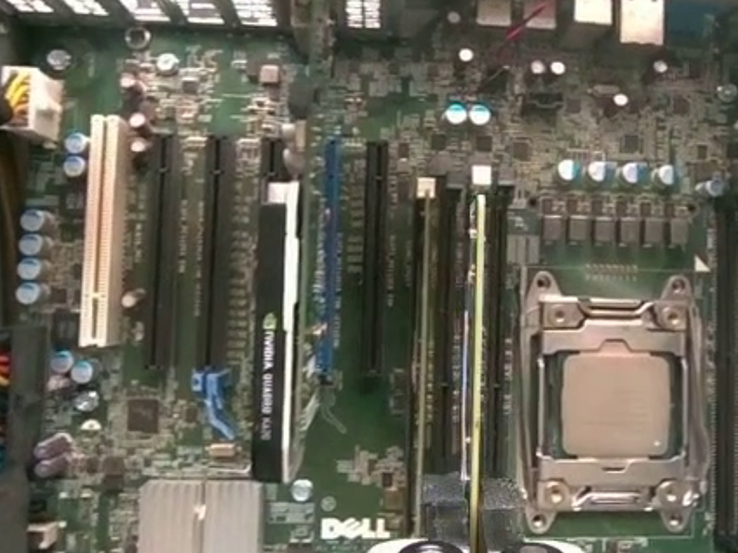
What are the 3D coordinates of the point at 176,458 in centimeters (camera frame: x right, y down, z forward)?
(-7.3, 7.0, 27.4)

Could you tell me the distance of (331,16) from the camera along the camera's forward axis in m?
0.235

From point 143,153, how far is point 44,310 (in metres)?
0.070

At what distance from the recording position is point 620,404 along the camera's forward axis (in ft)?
0.870

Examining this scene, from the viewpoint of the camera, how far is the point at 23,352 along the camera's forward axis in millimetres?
256

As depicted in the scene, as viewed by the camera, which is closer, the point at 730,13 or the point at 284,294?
the point at 284,294

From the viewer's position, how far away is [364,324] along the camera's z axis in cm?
26.7

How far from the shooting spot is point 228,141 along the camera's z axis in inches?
10.49

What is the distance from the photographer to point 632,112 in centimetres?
27.4

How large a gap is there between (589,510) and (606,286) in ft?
0.294

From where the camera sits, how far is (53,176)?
0.895ft

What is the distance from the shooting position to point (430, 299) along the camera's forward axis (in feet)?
0.891

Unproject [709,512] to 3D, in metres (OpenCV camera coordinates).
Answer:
(0.137, 0.095, 0.271)

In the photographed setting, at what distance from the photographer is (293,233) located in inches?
8.04

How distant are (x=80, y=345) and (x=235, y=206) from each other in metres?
0.075

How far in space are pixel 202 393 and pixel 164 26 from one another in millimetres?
143

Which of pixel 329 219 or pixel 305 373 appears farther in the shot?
pixel 329 219

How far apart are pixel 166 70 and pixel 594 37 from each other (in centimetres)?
16.9

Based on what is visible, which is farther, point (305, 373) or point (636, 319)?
point (636, 319)

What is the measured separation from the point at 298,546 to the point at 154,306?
0.351ft

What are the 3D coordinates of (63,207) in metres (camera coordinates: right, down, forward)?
(-0.117, -0.027, 0.272)
